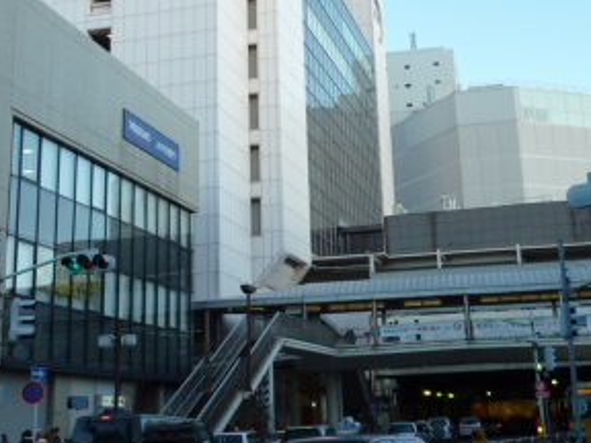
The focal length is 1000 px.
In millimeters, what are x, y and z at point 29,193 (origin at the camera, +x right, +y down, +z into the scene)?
(-9910, -1055, 37359)

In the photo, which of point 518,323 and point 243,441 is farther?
point 518,323

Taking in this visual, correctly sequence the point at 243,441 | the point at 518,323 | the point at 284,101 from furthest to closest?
the point at 284,101 → the point at 518,323 → the point at 243,441

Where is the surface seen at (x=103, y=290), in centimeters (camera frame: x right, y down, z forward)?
(-815, 288, 4293)

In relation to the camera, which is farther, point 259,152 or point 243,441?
point 259,152

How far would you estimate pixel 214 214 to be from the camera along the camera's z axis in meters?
58.5

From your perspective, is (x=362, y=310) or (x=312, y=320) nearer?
(x=312, y=320)

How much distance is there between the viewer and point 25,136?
3753cm

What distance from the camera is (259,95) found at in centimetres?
6603

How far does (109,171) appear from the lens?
4407 centimetres

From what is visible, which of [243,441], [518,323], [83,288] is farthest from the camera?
[518,323]

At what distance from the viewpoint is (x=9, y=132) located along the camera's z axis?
35.9 metres

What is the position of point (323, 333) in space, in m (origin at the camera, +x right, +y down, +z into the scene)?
(1.55, 6.18, 56.45)

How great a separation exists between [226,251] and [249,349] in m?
16.2

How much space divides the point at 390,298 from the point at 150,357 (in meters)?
21.1

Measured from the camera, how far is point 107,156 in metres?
43.4

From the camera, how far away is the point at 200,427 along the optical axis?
23385 mm

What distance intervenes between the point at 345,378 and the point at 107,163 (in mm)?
33300

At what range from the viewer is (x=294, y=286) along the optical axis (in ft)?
223

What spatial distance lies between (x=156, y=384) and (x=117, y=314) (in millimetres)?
7213

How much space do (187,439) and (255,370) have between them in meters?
24.5

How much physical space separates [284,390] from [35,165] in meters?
29.2

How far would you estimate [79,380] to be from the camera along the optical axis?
41.3 metres
